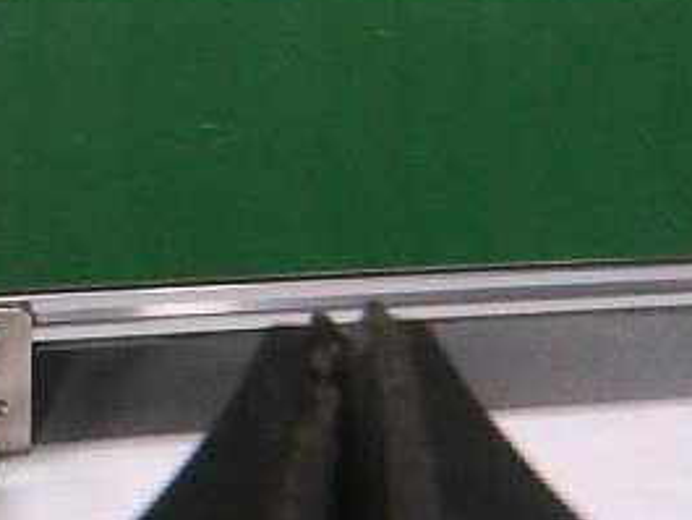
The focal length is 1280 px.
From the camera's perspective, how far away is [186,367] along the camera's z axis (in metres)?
0.437

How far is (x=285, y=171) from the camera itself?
15.97 inches

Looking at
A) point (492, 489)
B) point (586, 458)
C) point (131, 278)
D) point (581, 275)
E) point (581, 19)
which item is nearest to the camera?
point (492, 489)

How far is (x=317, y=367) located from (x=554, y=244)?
29.7cm

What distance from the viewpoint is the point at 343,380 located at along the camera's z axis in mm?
115

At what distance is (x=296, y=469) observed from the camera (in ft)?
0.303

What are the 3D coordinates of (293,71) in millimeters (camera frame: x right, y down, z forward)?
(-18, -65, 440)

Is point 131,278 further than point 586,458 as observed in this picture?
No

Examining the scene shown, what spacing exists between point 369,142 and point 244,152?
42mm

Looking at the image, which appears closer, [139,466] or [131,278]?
[131,278]

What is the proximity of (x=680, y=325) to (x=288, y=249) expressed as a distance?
171 millimetres

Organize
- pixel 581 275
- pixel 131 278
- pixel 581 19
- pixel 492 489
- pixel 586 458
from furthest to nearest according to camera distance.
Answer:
pixel 581 19 > pixel 586 458 > pixel 581 275 > pixel 131 278 > pixel 492 489

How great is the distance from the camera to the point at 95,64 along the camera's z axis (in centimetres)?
43.0

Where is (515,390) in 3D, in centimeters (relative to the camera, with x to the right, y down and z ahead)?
(5.9, 4.4, 45.0)

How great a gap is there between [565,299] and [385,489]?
31.6 centimetres

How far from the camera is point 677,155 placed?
0.434 metres

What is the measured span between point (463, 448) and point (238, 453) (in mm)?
16

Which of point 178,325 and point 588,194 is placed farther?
point 588,194

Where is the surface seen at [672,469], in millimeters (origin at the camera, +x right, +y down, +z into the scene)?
(108, 68, 436)

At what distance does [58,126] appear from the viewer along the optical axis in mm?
408

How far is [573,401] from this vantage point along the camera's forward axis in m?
0.449

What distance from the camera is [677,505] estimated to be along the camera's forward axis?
0.426 meters

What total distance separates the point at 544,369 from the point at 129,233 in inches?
6.35
